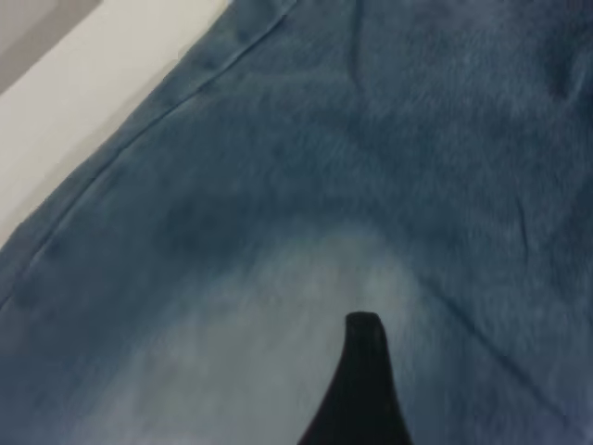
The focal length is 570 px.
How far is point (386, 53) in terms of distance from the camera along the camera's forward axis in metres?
0.279

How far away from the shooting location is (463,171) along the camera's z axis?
0.864 ft

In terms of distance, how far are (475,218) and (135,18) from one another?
184 mm

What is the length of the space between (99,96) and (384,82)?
13.4 centimetres

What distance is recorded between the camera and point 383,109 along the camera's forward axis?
26.9 centimetres

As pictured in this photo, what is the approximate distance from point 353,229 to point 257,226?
0.144ft

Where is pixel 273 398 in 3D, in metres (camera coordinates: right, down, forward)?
(-0.012, 0.074, 0.248)

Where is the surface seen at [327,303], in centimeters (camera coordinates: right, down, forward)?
(1.1, 3.4, 25.4)

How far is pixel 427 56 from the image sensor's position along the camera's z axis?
0.916 feet

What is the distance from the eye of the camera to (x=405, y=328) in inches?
9.87

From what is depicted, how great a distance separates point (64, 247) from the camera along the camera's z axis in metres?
0.245

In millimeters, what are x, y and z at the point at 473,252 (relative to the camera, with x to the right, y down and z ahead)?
(76, 11, 255)

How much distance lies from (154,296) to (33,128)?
96 millimetres

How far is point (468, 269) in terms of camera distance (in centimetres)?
25.4

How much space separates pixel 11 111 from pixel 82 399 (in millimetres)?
133

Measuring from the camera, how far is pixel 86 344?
24.2 cm

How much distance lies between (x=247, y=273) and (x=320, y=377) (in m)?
0.056

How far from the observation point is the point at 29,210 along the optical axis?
0.256 metres
